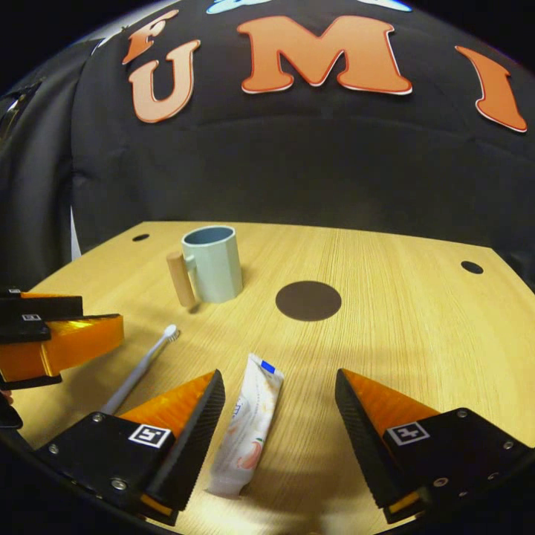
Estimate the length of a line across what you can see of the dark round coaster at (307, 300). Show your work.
Real size: about 9.1 cm
Edge pixels: (276, 301), (341, 301)
Size in the image = 341 - 276 = 65 px
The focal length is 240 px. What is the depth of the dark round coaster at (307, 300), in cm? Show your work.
Depth = focal length * real size / size in the image = 240 * 9.1 / 65 = 33.6 cm
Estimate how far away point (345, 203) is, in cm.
50.2
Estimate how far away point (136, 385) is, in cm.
20.4
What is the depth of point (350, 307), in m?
0.304
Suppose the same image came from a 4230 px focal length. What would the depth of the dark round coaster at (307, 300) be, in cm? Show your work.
Depth = focal length * real size / size in the image = 4230 * 9.1 / 65 = 592.2 cm
